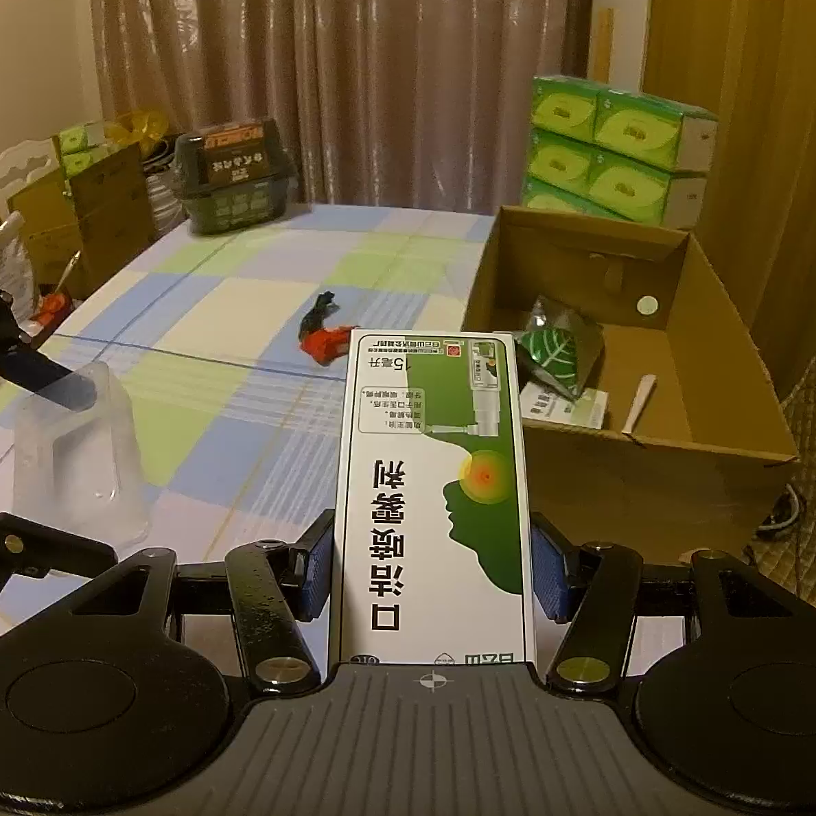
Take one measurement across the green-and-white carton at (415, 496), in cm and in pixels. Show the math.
True span ≈ 4.9 cm
Edge pixels: (337, 498), (527, 495)
Apparent span = √((527 - 337)² + (498 - 495)²) = 190 px
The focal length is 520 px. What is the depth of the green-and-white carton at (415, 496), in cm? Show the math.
Distance = focal length × true span / apparent span = 520 × 4.9 / 190 = 13.4 cm
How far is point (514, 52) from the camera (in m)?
1.269
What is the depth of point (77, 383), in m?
0.196
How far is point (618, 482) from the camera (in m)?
0.271
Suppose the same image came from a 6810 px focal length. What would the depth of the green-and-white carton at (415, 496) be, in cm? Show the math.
Distance = focal length × true span / apparent span = 6810 × 4.9 / 190 = 175.6 cm
